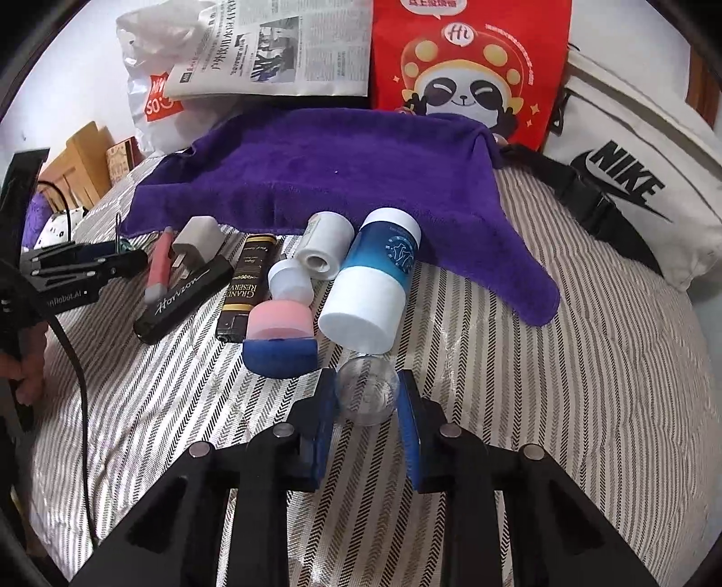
Q1. What's the range from the camera to the spot at x=451, y=167?
A1. 24.9 cm.

Q2. Which is closer to the camera if you compare the spot at x=242, y=247 and the spot at x=205, y=313?
A2. The spot at x=205, y=313.

Q3. Depth estimate for the spot at x=271, y=347, please.
A3. 12.0 cm.

